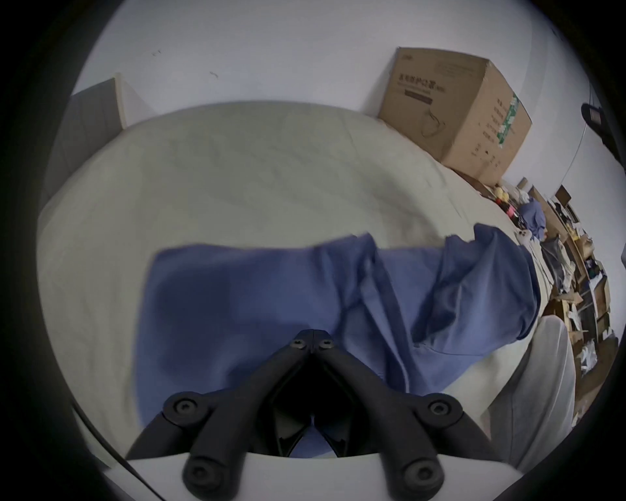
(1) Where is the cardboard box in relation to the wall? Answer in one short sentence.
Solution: The cardboard box is next to the white wall, in front of it.
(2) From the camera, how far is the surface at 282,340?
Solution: 0.123 meters.
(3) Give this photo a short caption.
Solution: Robot gripper over a partly folded garment
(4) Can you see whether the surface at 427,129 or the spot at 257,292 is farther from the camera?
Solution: The surface at 427,129.
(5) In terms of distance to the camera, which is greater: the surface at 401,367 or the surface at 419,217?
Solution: The surface at 419,217.
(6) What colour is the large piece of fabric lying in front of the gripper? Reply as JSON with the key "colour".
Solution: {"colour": "blue"}
